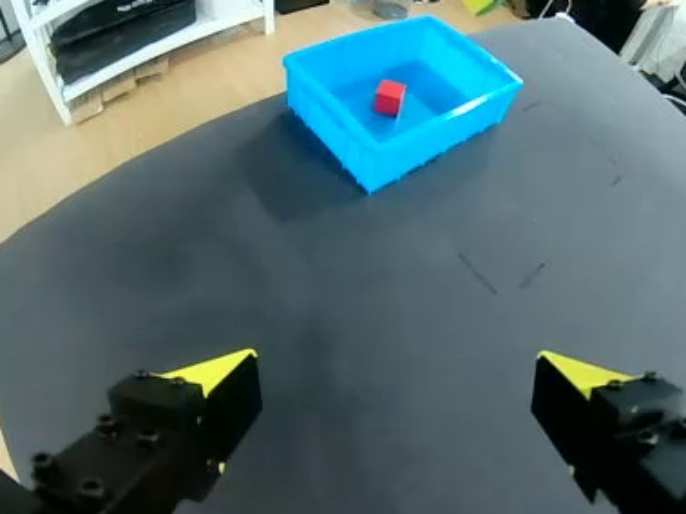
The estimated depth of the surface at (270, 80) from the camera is 151 cm.
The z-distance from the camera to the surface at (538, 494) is 24 cm.
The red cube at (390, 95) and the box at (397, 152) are 11 cm apart.
